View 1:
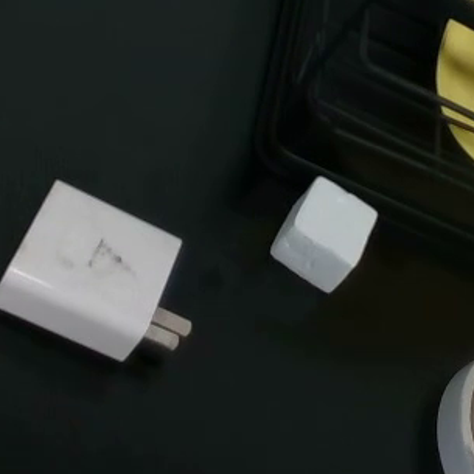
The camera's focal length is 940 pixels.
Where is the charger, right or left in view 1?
Left
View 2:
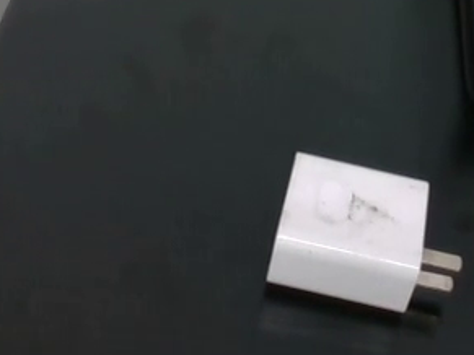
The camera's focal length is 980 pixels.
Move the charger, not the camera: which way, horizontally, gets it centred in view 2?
Left
